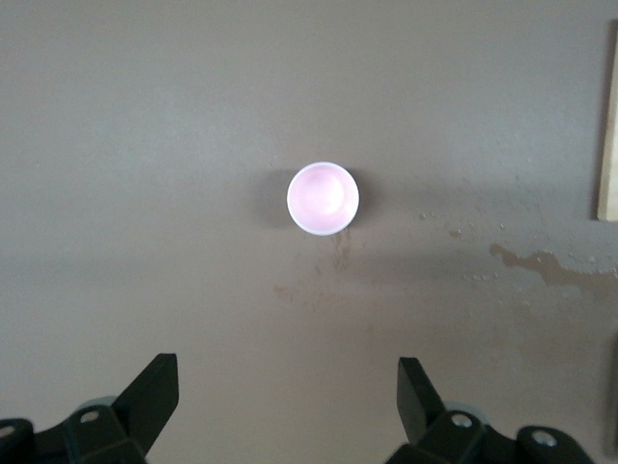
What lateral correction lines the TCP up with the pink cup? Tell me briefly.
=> Maybe 0.9 in to the right.
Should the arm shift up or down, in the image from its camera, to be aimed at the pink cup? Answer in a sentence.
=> Move the hand up.
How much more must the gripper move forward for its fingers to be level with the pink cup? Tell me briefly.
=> 11.7 in from the fingertips.
